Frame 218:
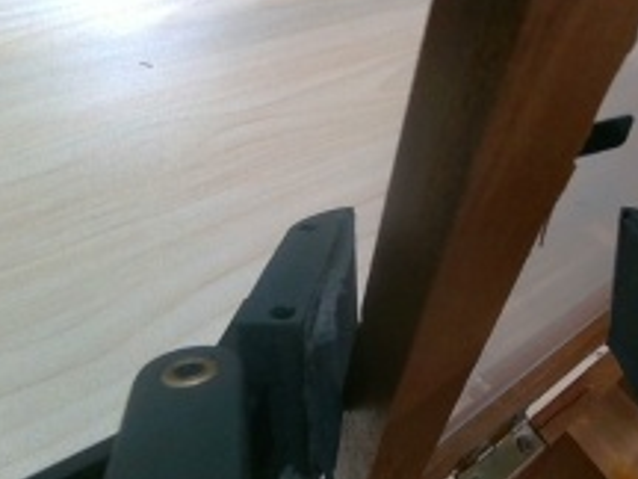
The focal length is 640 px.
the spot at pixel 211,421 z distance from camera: 63 mm.
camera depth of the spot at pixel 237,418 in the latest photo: 63 mm.
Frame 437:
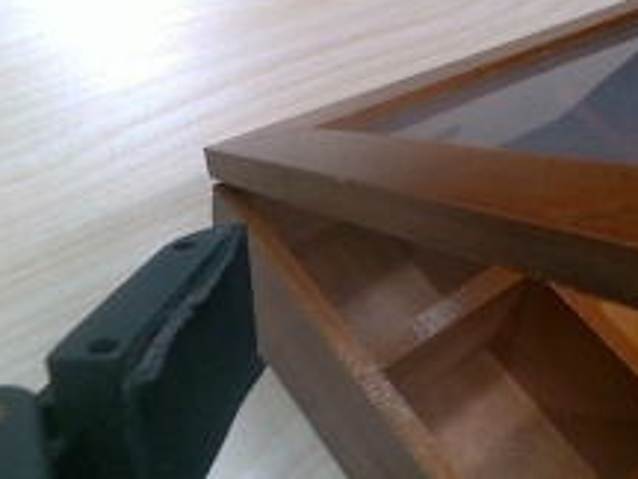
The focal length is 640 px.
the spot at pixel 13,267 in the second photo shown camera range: 222 mm.
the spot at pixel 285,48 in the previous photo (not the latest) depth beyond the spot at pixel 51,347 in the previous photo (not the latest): 95 mm.
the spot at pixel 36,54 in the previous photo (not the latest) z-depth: 262 mm.
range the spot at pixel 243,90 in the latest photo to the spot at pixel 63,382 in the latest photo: 225 mm.
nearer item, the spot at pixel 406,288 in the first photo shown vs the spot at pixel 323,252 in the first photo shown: The spot at pixel 406,288 in the first photo shown.
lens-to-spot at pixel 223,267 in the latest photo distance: 86 mm.
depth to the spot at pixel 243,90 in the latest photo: 282 mm.
